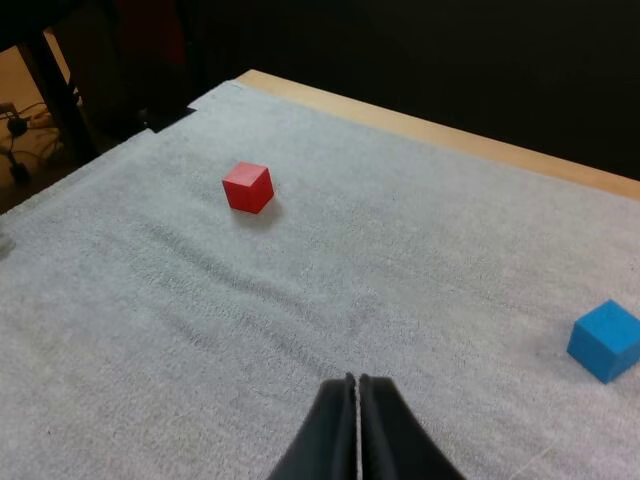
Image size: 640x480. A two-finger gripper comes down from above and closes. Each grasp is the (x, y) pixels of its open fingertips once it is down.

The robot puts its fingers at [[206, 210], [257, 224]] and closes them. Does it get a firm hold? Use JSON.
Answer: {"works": false, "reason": "misses"}

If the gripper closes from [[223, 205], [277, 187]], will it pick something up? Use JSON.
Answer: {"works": true}

